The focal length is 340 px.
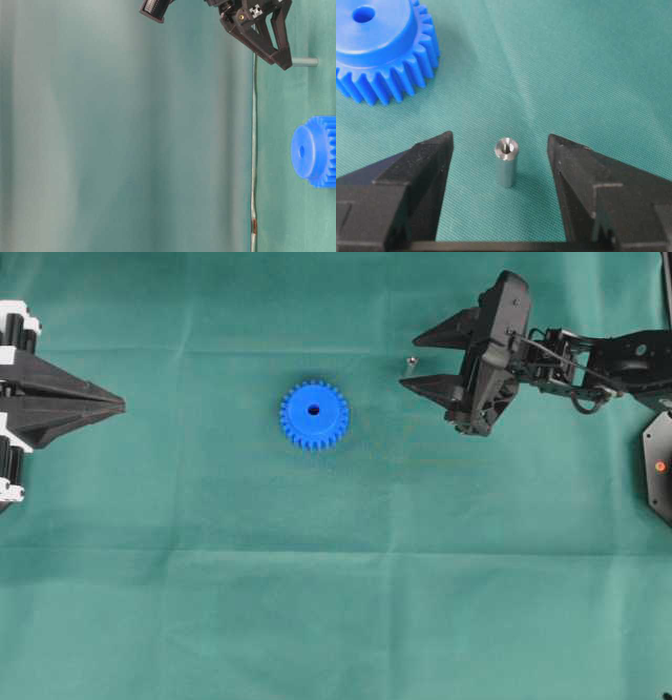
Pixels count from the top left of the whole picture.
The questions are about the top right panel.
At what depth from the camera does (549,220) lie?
7.81 inches

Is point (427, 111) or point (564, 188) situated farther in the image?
point (427, 111)

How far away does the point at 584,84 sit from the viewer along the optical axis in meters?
0.240

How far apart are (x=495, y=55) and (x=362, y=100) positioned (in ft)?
0.323

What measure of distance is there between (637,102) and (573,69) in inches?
1.97

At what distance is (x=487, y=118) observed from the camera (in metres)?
0.227

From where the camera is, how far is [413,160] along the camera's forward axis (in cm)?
11.2

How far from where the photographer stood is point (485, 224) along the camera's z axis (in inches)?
7.77

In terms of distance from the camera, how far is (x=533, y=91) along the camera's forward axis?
0.237m

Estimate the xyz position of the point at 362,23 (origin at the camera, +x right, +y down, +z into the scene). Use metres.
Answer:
(-0.084, -0.065, 0.206)

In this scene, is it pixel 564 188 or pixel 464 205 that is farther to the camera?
pixel 464 205

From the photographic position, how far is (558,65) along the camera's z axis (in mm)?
247

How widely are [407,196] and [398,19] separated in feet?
0.481

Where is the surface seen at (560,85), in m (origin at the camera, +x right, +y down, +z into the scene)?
(0.041, -0.032, 0.240)

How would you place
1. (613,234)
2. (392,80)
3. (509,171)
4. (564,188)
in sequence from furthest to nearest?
(392,80), (509,171), (564,188), (613,234)

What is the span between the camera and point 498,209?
201 mm

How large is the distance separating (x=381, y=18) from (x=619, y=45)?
169 mm

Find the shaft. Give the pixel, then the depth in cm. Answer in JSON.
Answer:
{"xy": [506, 162], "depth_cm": 16.8}
